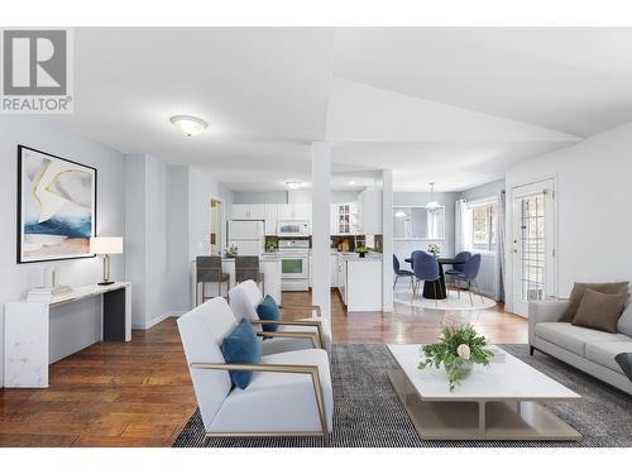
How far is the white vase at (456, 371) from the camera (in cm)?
235.2
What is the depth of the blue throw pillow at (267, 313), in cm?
324.4
